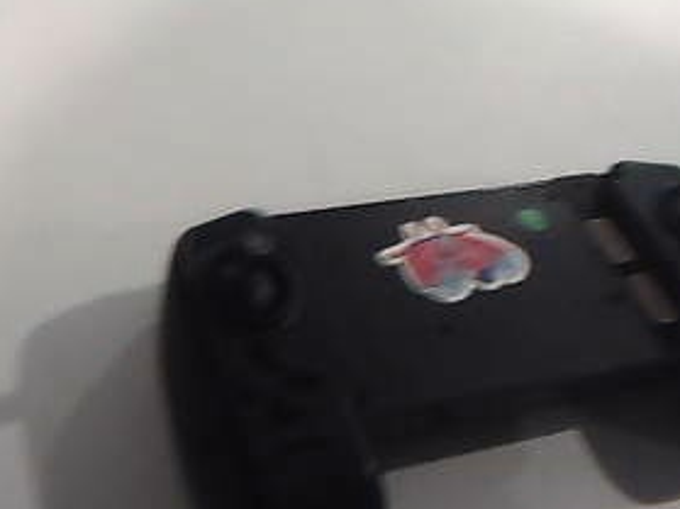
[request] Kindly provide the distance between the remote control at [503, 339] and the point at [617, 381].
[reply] 43 mm
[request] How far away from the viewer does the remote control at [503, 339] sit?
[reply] 368 mm
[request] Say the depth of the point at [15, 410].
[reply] 334 mm
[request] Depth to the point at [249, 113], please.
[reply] 447 mm
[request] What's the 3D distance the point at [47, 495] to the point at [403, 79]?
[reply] 248 mm
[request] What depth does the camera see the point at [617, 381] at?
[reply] 381 mm
